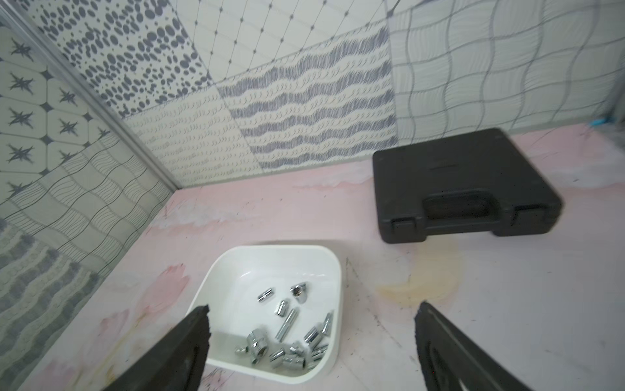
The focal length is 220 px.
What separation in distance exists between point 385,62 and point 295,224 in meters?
0.378

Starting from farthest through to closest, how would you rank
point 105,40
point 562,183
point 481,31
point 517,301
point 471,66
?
point 105,40 → point 471,66 → point 481,31 → point 562,183 → point 517,301

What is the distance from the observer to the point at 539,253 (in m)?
0.307

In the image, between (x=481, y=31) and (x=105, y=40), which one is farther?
(x=105, y=40)

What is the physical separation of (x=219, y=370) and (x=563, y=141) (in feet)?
2.374

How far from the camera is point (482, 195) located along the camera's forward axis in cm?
33.4

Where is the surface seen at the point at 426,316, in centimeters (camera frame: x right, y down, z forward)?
(4.6, 4.6, 8.7)

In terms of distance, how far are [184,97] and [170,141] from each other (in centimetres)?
17.0

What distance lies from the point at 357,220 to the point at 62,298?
749 millimetres

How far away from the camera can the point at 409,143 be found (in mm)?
564

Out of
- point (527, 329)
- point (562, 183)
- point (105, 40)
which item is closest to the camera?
point (527, 329)

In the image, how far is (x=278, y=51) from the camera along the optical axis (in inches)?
18.77

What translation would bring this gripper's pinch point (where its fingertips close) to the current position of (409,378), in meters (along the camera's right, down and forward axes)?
(0.121, 0.158, 0.168)

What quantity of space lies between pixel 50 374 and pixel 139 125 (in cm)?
58.0

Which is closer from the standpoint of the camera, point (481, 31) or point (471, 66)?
point (481, 31)

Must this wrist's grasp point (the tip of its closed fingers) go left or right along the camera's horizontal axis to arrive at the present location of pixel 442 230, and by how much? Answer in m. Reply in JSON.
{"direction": "right", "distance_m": 0.208}

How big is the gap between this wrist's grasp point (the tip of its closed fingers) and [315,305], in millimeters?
288

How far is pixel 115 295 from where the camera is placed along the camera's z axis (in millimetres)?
541

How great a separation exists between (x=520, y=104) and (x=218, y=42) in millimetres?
666

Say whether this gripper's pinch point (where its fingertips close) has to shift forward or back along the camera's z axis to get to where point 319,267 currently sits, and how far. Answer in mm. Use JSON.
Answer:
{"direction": "forward", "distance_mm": 281}

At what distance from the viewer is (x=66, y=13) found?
49.6cm

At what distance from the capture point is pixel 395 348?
11.31 inches

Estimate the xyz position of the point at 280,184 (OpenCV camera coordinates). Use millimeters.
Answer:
(-83, -22, 641)

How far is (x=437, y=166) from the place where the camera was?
0.388m

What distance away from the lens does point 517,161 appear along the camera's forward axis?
1.112 feet

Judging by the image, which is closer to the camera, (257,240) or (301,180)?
(257,240)

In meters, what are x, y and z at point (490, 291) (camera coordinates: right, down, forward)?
(0.245, 0.125, 0.296)
